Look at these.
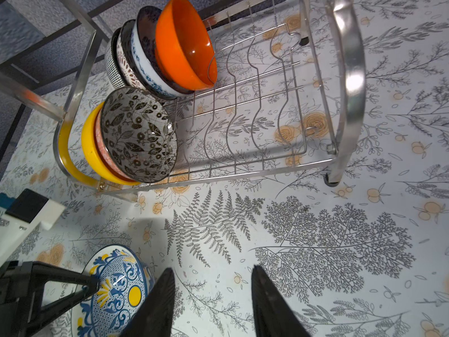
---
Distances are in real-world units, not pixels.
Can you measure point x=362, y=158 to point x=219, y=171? approx. 0.181 m
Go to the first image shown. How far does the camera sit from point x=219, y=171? approx. 0.293 m
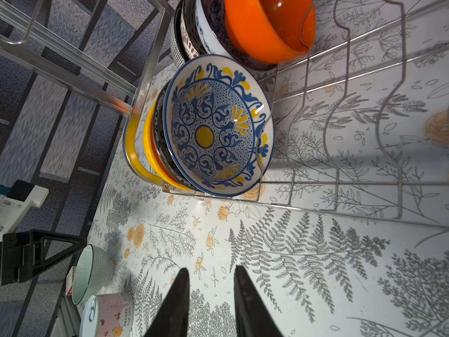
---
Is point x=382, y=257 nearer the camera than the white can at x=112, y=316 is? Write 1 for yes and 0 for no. 1
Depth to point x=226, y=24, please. approx. 0.196 m
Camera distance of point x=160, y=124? approx. 0.165 m
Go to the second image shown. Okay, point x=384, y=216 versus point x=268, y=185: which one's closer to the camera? point x=384, y=216
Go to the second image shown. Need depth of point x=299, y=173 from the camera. approx. 0.219 m
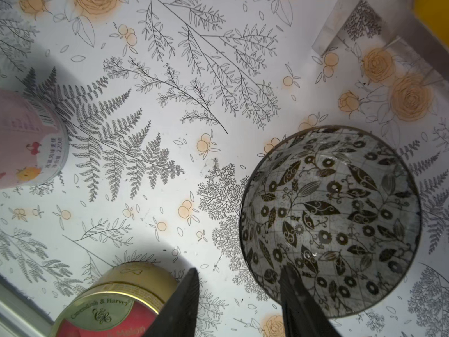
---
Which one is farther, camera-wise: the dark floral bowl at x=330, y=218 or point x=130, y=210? point x=130, y=210
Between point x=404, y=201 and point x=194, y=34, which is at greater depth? point x=194, y=34
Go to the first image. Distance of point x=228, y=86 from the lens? approx. 0.344 m
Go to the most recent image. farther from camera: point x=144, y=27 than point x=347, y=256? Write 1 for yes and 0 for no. 1
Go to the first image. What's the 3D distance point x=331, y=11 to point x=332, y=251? approx. 0.207 m
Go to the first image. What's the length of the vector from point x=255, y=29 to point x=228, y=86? approx. 0.129 m
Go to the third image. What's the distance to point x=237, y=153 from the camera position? approx. 0.172 m
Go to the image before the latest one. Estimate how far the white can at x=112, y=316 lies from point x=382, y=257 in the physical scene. approx. 0.387 m
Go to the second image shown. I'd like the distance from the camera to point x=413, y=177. approx. 0.161 m
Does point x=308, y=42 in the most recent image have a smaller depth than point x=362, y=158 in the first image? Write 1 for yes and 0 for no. 1
